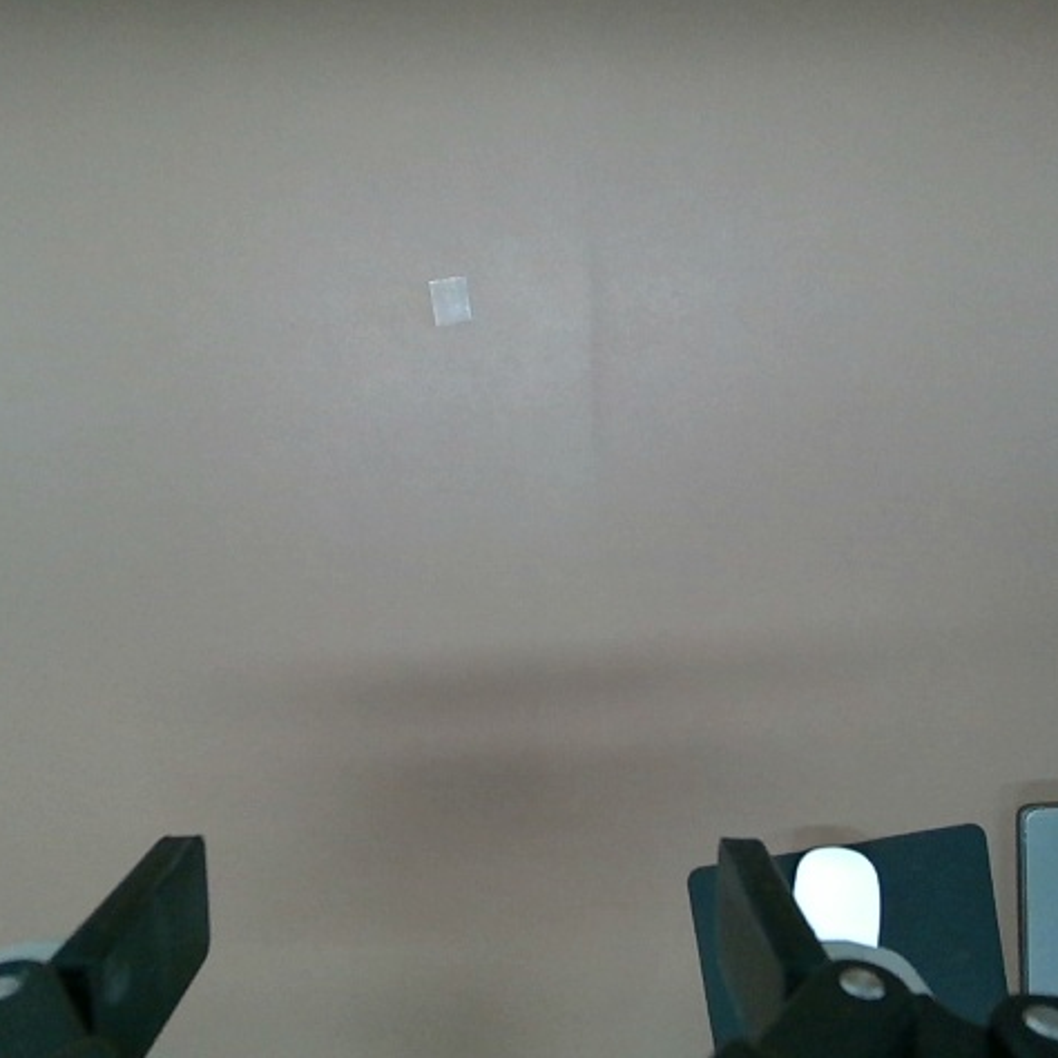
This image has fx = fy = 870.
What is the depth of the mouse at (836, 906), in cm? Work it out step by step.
Actual size ≈ 6.1 cm
Edge pixels: (832, 939), (845, 849)
Apparent size = √((845 - 832)² + (939 - 849)²) = 91 px
Depth = focal length × actual size / apparent size = 870 × 6.1 / 91 = 58.3 cm
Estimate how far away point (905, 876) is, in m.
0.590
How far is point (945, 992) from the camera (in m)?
0.595
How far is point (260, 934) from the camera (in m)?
0.613
